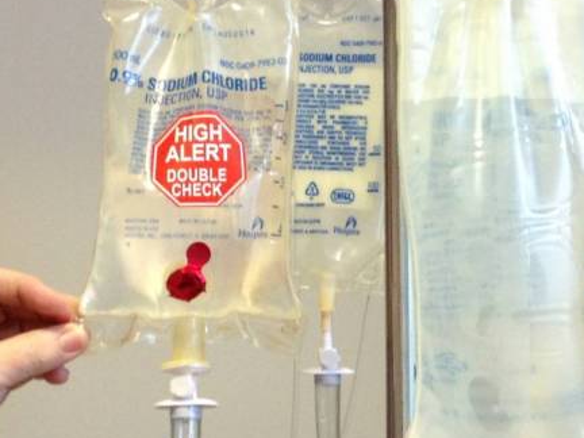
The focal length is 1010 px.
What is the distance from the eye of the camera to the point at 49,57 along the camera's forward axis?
1.51 meters

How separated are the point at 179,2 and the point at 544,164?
0.97ft

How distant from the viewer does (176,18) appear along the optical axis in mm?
748

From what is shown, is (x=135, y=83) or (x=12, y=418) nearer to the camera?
(x=135, y=83)

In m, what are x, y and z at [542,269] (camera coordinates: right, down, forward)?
(0.15, 0.03, 0.63)

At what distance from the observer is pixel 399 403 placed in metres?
0.71

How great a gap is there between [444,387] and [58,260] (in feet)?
3.16

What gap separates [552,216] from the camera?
2.10 ft

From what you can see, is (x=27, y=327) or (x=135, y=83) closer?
(x=135, y=83)

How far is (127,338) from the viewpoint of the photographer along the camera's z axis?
0.72m

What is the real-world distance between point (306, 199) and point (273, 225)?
0.44 ft

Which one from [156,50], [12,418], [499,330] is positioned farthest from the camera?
[12,418]

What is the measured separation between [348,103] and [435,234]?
0.81ft

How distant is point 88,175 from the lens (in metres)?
1.52

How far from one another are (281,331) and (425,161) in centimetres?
16

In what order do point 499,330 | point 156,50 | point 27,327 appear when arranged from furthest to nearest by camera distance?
1. point 27,327
2. point 156,50
3. point 499,330

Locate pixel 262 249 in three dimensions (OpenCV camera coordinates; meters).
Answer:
(-0.02, 0.02, 0.72)

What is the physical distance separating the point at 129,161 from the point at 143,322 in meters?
0.12

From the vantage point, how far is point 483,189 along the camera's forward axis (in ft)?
2.08

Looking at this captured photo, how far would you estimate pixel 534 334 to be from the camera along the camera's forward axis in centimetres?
62

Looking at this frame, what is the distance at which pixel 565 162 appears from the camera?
0.65m

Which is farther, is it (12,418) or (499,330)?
(12,418)

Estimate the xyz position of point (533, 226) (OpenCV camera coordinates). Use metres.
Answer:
(0.15, 0.00, 0.63)
